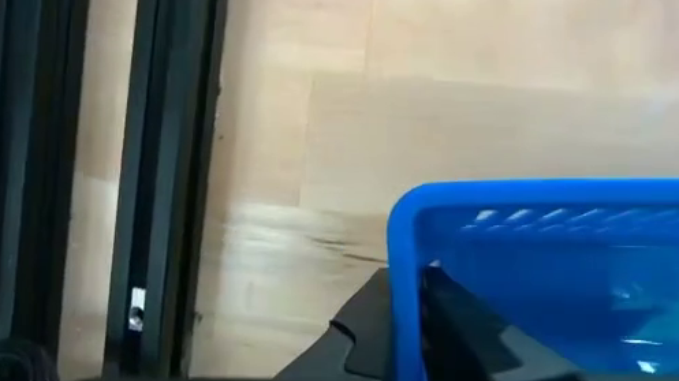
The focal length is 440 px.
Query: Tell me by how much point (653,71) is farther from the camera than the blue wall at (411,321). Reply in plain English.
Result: My estimate is 4.5 cm.
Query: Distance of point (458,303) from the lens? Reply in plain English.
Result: It's 8.0 cm away.
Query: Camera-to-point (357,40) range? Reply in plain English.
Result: About 15.2 cm from the camera.
